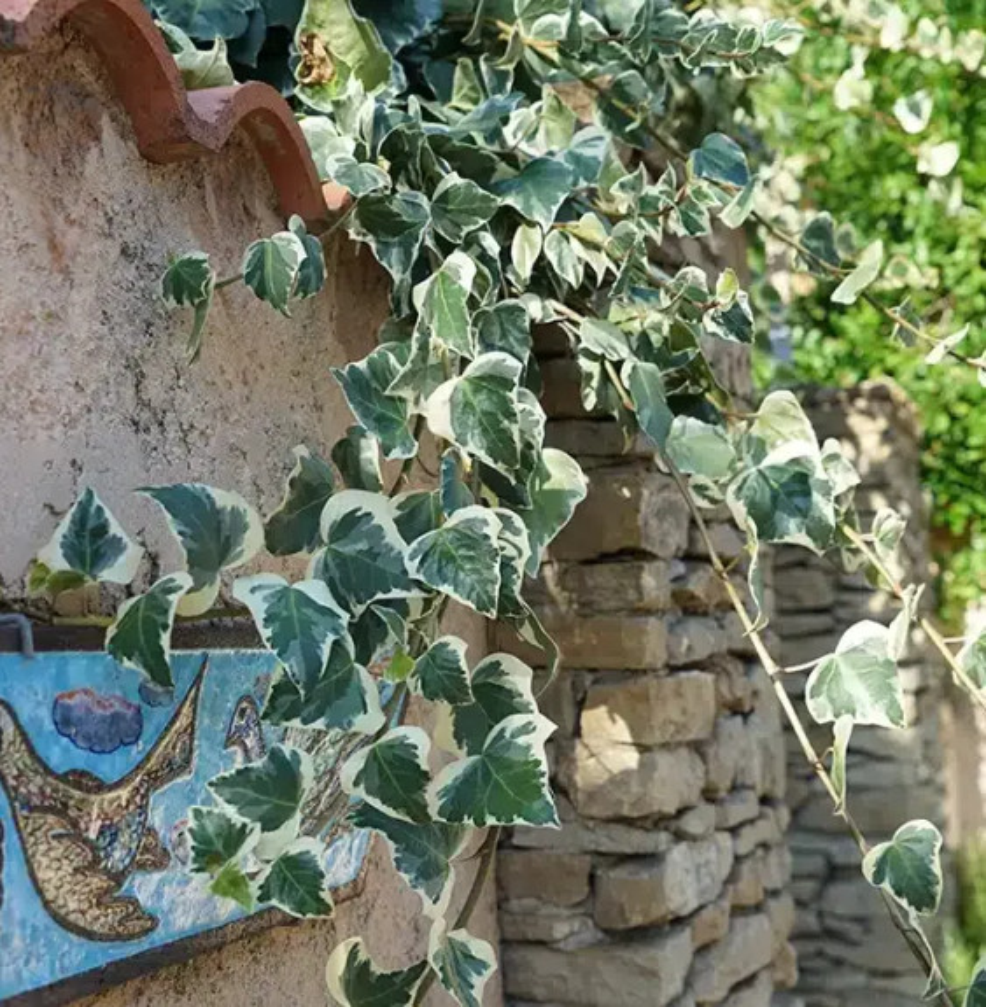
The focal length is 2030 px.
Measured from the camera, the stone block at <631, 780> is 2.19m away.
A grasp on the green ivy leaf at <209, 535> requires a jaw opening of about 0.07m.
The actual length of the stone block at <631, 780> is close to 0.15m.
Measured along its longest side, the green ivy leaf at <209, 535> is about 0.10m.
